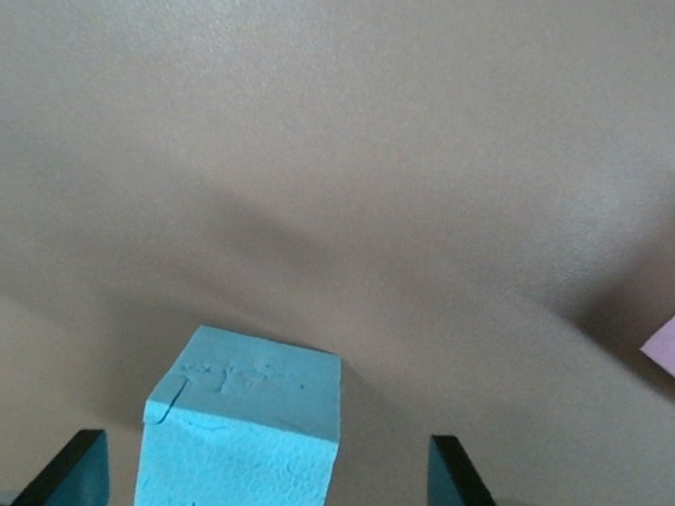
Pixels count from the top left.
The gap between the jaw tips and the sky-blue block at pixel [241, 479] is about 0.011 m.
